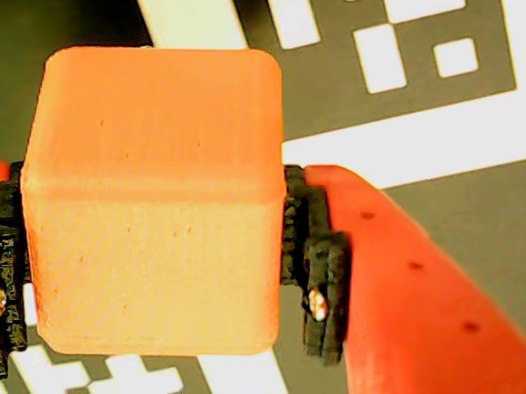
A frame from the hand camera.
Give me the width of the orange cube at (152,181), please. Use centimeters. 5 cm
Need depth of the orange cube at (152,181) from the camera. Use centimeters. 10 cm
